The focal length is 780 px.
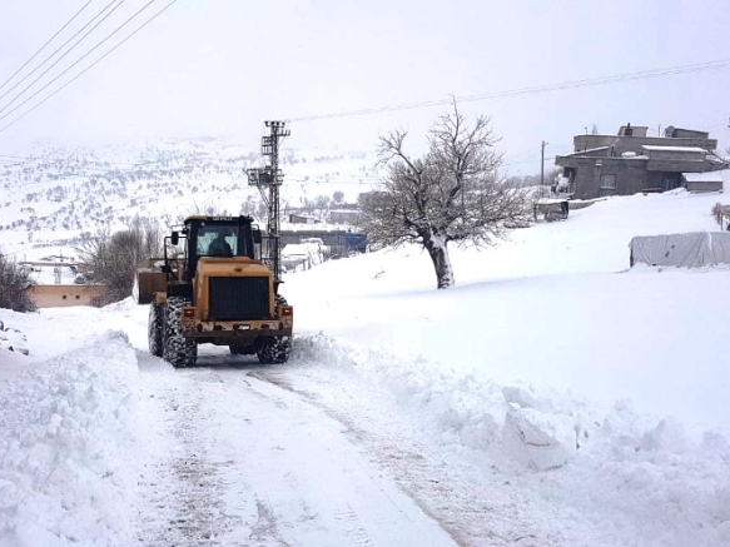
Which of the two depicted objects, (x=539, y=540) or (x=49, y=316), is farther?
(x=49, y=316)

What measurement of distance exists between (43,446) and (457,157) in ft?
95.2

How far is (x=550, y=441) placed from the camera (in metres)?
7.72

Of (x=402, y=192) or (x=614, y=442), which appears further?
(x=402, y=192)

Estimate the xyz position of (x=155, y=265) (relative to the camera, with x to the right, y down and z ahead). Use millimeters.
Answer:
(-5414, -196, 20014)

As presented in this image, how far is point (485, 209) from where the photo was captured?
3426cm

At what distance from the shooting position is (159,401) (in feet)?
38.3

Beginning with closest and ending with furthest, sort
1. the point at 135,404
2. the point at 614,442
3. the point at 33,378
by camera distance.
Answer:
the point at 614,442 < the point at 135,404 < the point at 33,378

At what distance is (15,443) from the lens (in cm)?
746

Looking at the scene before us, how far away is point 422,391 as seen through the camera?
36.3 feet

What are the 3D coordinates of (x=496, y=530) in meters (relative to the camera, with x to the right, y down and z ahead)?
(1.03, 2.02, 6.20)

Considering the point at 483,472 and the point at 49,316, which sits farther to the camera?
the point at 49,316

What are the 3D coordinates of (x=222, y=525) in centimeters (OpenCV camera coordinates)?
(-115, 203, 626)

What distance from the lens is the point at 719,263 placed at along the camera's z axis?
3140 cm

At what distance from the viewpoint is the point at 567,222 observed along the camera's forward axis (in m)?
62.4

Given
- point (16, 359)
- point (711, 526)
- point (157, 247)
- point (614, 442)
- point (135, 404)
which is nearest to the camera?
point (711, 526)

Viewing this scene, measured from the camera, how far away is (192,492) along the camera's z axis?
7.09 meters

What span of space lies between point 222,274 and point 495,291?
15874mm

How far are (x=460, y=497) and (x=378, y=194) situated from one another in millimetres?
28760

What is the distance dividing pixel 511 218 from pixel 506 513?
28.9 m

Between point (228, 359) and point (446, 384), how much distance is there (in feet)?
26.3

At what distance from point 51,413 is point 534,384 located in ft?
20.0

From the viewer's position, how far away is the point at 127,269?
64.0 m
